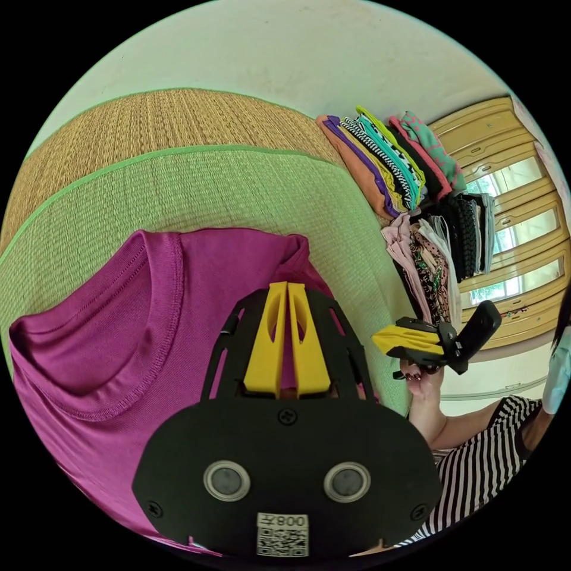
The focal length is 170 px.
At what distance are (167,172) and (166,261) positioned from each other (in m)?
0.14

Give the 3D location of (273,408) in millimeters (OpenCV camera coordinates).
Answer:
(-5, 40, 49)

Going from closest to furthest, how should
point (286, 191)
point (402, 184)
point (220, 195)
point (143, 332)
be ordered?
point (143, 332) < point (220, 195) < point (286, 191) < point (402, 184)

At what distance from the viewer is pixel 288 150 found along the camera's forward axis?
30.1 centimetres

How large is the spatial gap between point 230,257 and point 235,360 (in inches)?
5.28

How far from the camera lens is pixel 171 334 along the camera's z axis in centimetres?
13.4

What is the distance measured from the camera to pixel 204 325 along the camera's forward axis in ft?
0.51

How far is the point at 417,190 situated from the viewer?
0.37 metres

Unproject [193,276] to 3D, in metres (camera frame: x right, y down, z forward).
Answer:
(-0.096, -0.015, 0.153)

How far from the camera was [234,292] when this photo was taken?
0.18 meters

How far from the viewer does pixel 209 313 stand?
0.16 metres

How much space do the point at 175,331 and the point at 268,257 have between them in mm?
136

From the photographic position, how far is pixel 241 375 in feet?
0.21

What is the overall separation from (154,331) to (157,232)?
0.301ft

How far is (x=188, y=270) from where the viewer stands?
0.15m

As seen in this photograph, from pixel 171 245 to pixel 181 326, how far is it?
77mm

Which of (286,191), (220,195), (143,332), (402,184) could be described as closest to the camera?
(143,332)

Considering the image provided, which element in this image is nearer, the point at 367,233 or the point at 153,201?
the point at 153,201

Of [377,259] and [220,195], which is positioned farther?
[377,259]

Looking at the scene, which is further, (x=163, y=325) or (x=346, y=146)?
(x=346, y=146)

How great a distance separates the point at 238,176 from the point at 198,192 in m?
0.07

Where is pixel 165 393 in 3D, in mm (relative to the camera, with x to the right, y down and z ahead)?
(-120, 99, 116)

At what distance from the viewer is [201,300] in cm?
15.8
